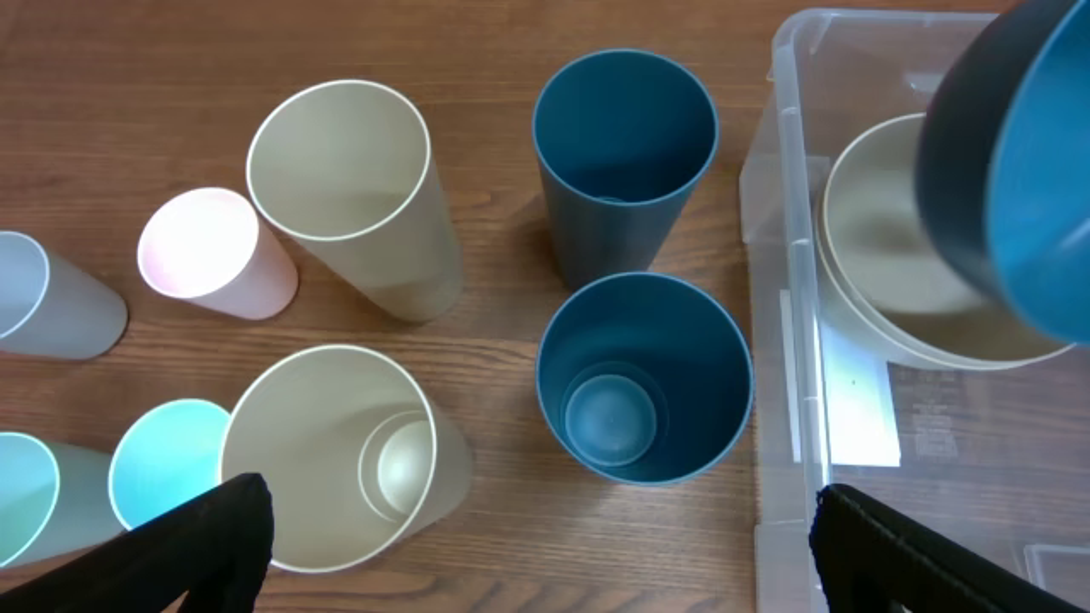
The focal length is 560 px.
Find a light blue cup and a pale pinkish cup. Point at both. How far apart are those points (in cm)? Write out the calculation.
Light blue cup: at (164, 462), depth ≈ 33.6 cm
Pale pinkish cup: at (213, 261), depth ≈ 36.6 cm
Difference in the image plane ≈ 12.6 cm
Depth difference = 36.6 - 33.6 = 3.0 cm
Distance = √(difference in the image plane² + depth difference²) = √(12.6² + 3.0²) = 13.0 cm
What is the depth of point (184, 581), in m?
0.073
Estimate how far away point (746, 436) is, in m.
0.383
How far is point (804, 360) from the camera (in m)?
0.273
